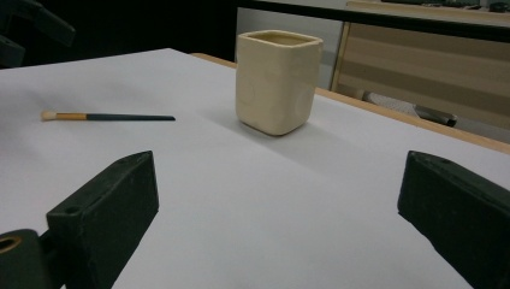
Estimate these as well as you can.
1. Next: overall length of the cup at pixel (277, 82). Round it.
about 13 centimetres
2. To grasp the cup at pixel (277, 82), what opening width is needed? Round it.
about 9 centimetres
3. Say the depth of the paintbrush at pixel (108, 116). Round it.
about 33 centimetres
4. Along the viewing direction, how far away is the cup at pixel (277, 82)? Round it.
about 28 centimetres
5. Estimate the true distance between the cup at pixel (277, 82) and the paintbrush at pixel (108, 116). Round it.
about 22 centimetres
